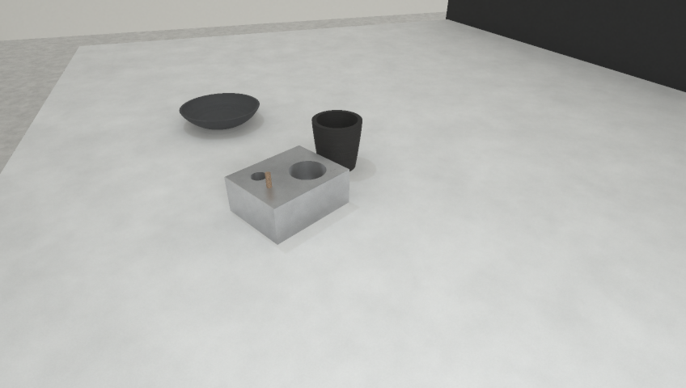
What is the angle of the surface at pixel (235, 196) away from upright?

0°.

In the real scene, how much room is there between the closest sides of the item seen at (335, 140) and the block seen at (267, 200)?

0.021 m.

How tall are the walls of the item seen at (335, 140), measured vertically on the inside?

0.054 m.

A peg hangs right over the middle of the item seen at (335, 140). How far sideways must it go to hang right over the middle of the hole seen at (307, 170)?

0.085 m.

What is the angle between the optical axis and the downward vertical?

57°.

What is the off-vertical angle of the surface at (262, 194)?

90°.

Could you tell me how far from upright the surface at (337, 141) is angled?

5°.

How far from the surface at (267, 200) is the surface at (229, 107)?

0.313 m.

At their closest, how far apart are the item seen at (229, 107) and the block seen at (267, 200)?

0.140 m.

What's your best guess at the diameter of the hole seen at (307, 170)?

0.037 m.

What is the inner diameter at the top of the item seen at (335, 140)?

0.046 m.

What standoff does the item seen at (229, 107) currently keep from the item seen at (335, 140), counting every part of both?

0.125 m.

